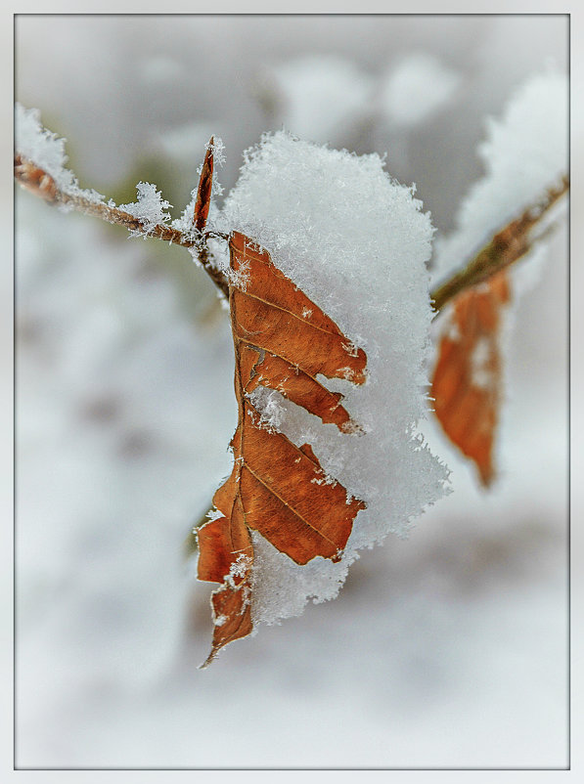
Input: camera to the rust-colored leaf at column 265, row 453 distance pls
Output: Approximately 3.1 inches.
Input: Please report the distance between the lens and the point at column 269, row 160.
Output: Approximately 3.3 inches.
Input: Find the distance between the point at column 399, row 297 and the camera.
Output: Approximately 3.3 inches.
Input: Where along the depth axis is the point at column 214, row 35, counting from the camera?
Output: Approximately 4.4 inches.
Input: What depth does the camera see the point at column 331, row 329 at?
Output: Approximately 3.1 inches.
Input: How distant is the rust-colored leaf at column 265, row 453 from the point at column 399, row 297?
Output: Approximately 1.0 inches.
